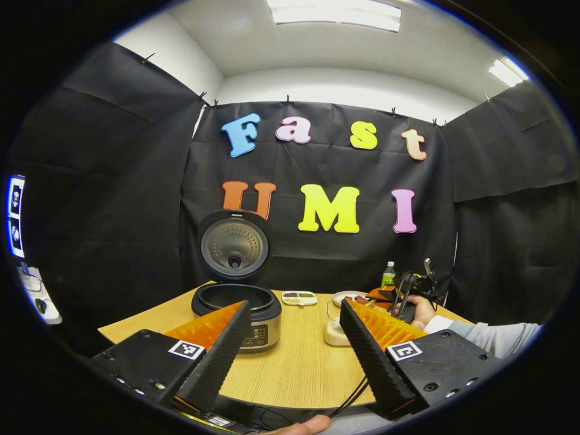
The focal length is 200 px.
Query: I want to know how far the point at (377, 244) is from the camera. I need it in inches. Digits only.
Result: 40.5
Query: How far does the camera sit from the small dish seen at (299, 297) (inches)? Digits only.
Result: 32.1
Query: Work out how far the rice cooker seen at (263, 333) is from the camera's viewpoint. I need it in inches. Digits only.
Result: 13.9
Query: What's the depth to the point at (437, 270) (inches)? Digits only.
Result: 37.6
Query: Which is further off, the point at (299, 111) or the point at (173, 222)?
Result: point at (299, 111)
Query: What is the depth value of the point at (222, 199) (inches)? Digits only.
Result: 43.3
Query: How far does the camera sit from the point at (208, 189) (inches)? Digits only.
Result: 42.9
